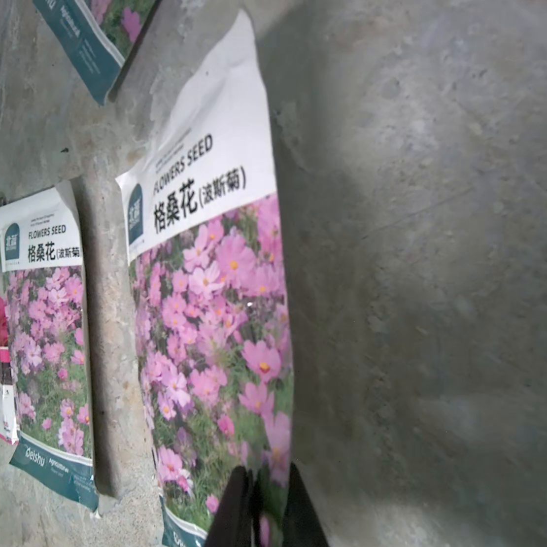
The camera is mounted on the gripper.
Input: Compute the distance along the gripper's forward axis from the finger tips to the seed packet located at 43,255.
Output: About 124 mm.
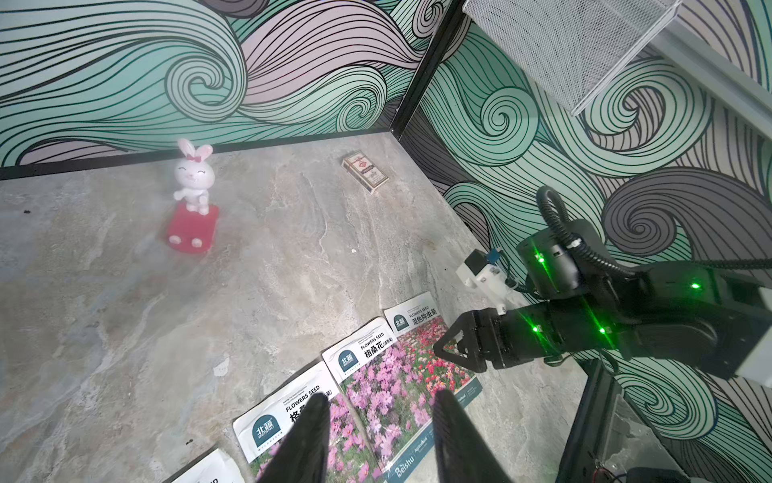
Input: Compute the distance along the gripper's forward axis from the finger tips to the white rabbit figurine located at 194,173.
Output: About 269 mm.
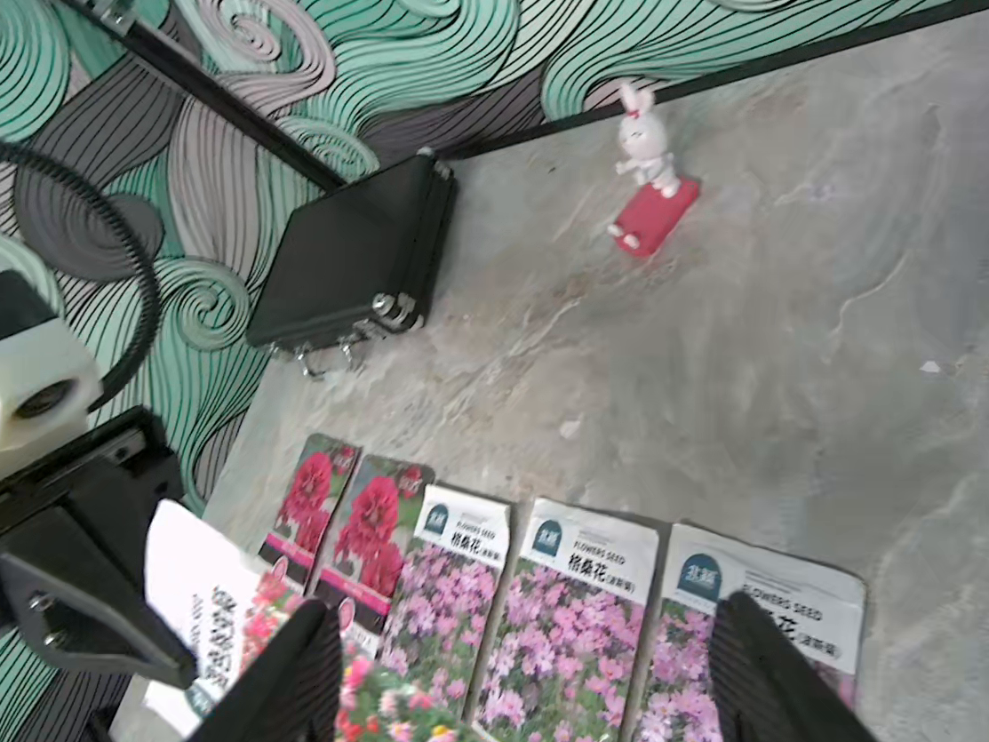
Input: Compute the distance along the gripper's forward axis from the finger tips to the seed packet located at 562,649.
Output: About 193 mm.
